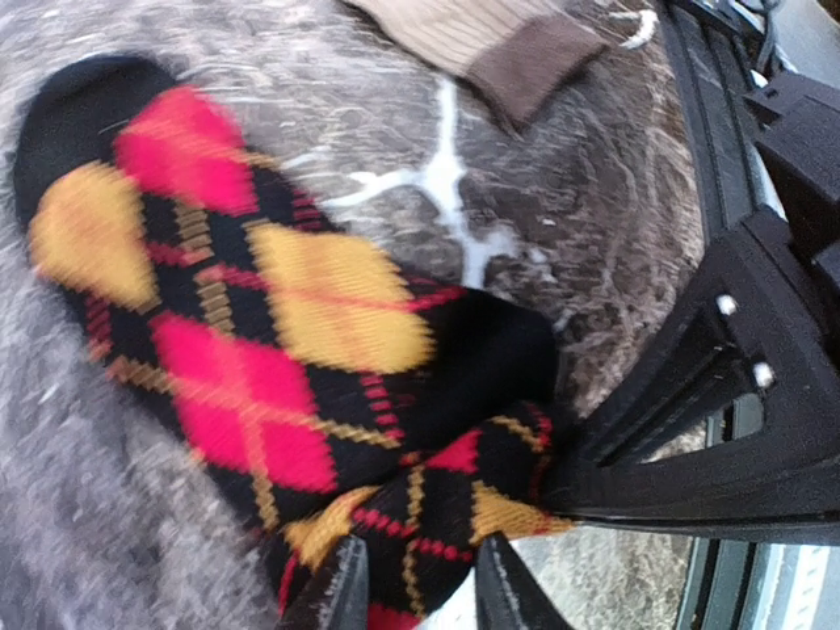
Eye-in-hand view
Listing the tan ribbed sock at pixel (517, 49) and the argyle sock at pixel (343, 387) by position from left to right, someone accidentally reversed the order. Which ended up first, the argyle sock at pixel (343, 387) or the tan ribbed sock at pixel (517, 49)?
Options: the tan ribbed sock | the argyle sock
the tan ribbed sock
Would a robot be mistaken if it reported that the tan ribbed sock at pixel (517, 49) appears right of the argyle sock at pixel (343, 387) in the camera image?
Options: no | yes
no
